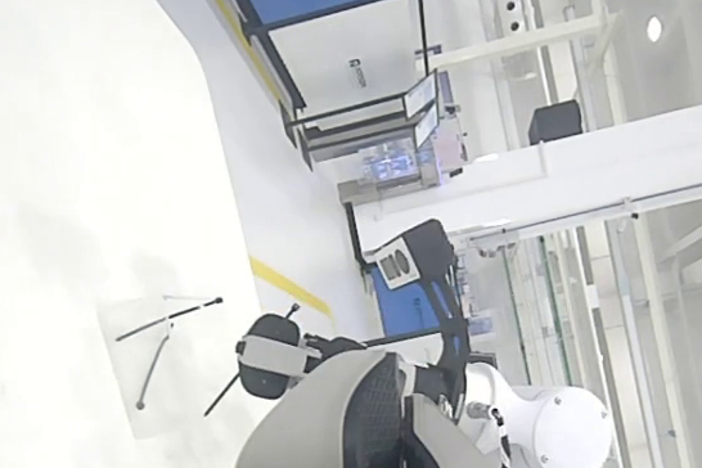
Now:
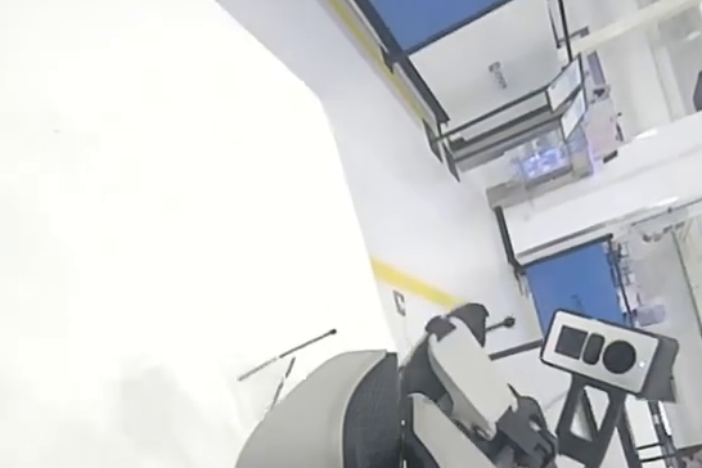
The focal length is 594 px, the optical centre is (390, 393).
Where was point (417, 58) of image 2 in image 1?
[277, 36]
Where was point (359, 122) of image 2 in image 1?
[213, 93]
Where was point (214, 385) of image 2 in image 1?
[95, 346]
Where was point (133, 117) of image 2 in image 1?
[19, 36]
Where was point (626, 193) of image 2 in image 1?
[467, 209]
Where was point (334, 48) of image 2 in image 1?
[193, 9]
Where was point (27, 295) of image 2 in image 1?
out of view
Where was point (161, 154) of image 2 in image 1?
[47, 84]
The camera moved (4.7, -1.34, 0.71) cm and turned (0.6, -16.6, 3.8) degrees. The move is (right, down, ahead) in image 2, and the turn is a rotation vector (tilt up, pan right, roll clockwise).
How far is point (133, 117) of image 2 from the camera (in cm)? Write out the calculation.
In image 1: (19, 36)
Lens distortion: too large to triangulate
Estimated depth ≈ 39.9 cm
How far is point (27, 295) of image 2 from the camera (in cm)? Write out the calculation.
In image 1: out of view, so can't triangulate
Estimated depth ≈ 29.6 cm
